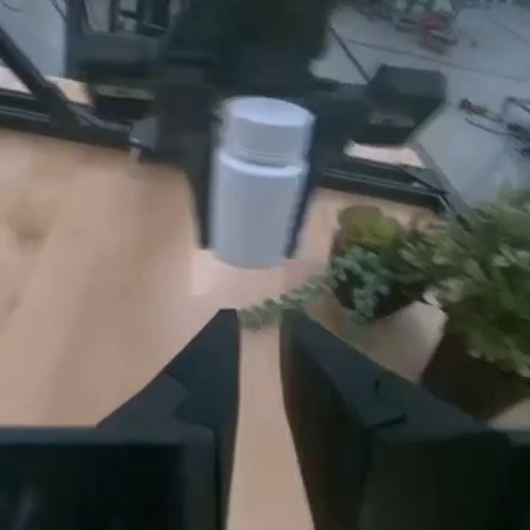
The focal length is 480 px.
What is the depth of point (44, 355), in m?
0.359
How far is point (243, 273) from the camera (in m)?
0.480
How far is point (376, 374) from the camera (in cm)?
7.5
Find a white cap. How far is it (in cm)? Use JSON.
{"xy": [267, 124], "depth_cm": 18.0}
